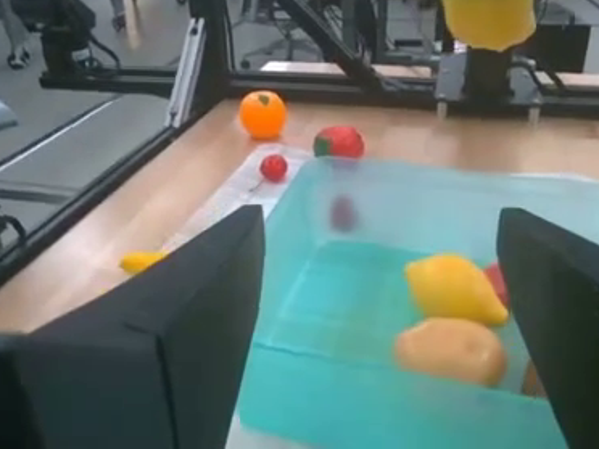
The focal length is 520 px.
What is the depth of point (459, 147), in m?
0.557
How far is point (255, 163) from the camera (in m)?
0.517
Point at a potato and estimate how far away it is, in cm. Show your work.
Pixel: (450, 350)
Edge pixels: (398, 337), (507, 359)
Size in the image = sqrt((507 - 398)^2 + (359 - 337)^2) = 111 px
Actual size: about 5.3 cm
Distance = focal length * actual size / size in the image = 520 * 5.3 / 111 = 24.8 cm
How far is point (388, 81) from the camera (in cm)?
66.4
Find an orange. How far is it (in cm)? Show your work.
Pixel: (263, 110)
Edge pixels: (239, 115), (285, 115)
Size in the image = 285 - 239 = 46 px
Actual size: about 5.1 cm
Distance = focal length * actual size / size in the image = 520 * 5.1 / 46 = 57.7 cm
